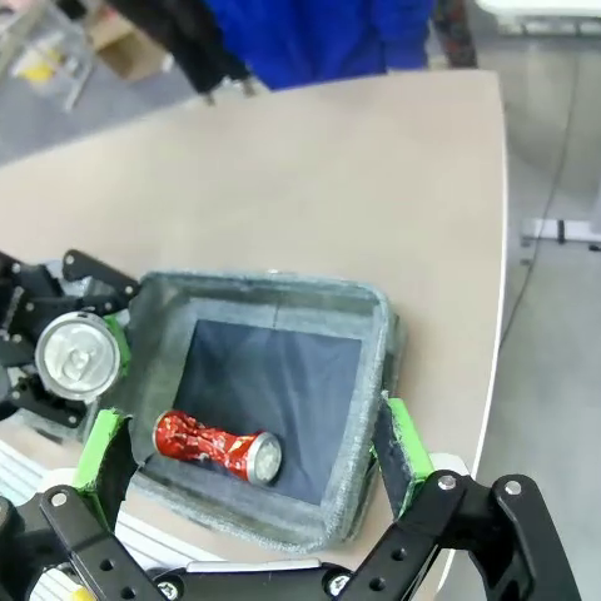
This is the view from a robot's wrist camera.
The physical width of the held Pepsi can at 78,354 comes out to fifty-nine millimetres.
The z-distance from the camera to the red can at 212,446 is four hundred twenty millimetres.
